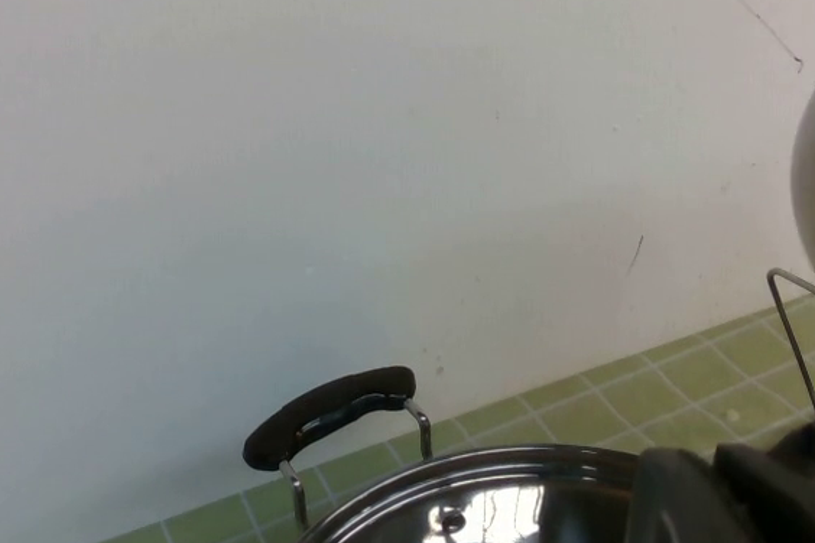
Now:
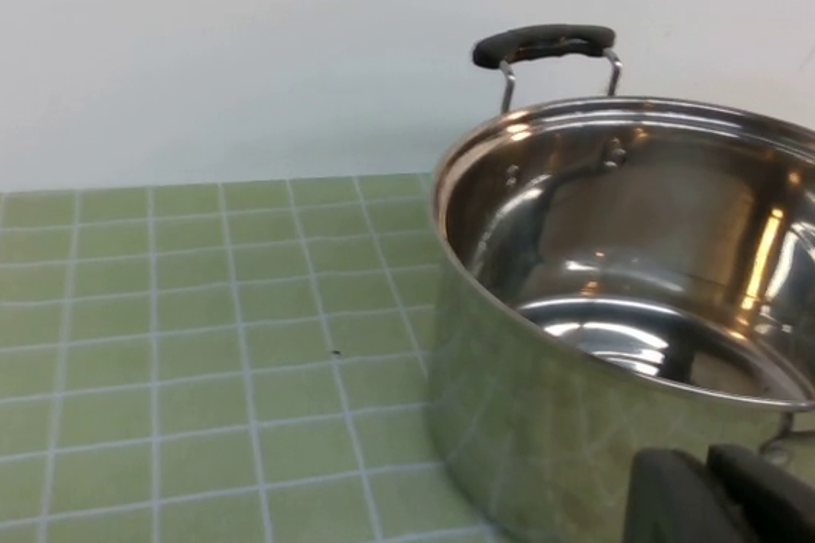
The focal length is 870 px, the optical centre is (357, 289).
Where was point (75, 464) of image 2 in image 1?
out of view
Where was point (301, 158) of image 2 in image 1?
[91, 522]
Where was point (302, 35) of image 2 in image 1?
[54, 404]
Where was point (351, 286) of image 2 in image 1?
out of view
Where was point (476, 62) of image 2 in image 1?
[250, 465]
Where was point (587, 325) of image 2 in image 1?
out of view
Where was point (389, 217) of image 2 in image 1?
out of view
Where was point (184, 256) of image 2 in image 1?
out of view
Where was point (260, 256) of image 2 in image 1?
out of view
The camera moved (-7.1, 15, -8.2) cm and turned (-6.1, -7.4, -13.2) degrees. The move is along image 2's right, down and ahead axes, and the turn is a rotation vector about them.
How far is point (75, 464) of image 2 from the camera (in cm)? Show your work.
Same point in image 1: out of view, so can't triangulate
Depth by eye: about 42.7 cm
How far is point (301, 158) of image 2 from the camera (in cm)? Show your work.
Same point in image 1: (91, 522)
Lens distortion: small
With the camera's turn undone = (91, 522) rotated by (6.1, 7.4, 13.2) degrees = (180, 369)
Disparity in y = 369 - 158 = 211 px
Pixels from centre = 369 - 289 = 80 px
Depth = (focal length * move down - pixels from centre * move ahead) / disparity = (870 * 15 - 80 * (-8.2)) / 211 = (13050 - (-656)) / 211 = 13706 / 211 = 65.0 cm
